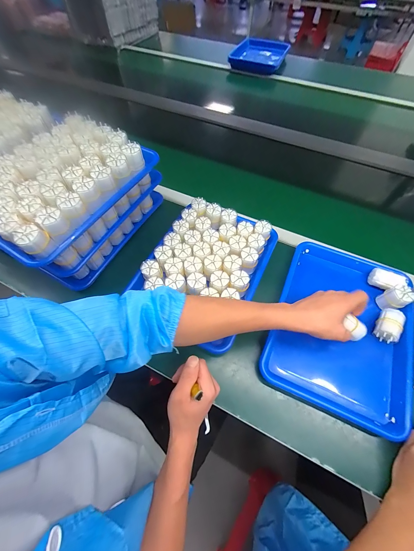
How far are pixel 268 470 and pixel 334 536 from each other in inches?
22.56

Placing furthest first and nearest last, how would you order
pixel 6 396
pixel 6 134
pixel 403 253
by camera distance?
pixel 403 253
pixel 6 134
pixel 6 396

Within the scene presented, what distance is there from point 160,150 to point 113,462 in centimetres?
87.9

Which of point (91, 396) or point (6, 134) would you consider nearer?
point (91, 396)

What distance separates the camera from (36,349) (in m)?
0.214

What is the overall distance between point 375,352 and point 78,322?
20.13 inches

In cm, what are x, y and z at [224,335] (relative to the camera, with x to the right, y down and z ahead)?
(2.8, 9.4, 35.4)

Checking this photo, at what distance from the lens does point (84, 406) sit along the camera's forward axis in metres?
0.281

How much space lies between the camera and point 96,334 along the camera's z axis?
263mm

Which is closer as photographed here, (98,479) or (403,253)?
(98,479)

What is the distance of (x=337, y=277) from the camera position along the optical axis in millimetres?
542

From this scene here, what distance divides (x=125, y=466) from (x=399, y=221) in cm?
85.8

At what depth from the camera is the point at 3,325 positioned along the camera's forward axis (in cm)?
21.9

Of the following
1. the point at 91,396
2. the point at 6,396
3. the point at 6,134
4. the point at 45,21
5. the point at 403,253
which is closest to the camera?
the point at 6,396

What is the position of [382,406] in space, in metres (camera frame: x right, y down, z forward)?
(0.307, 0.229, 0.394)

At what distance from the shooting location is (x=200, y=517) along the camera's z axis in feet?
2.637

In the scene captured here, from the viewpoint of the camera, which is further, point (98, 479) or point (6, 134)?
point (6, 134)

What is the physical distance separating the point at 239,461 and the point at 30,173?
119.3 centimetres

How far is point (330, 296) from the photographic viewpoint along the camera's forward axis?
0.383 meters

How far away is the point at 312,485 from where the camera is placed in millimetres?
510

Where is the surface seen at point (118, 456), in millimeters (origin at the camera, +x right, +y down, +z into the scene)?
(-138, 285, 354)

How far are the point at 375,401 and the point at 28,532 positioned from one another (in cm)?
49.8

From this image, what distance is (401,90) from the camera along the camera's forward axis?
4.913 ft
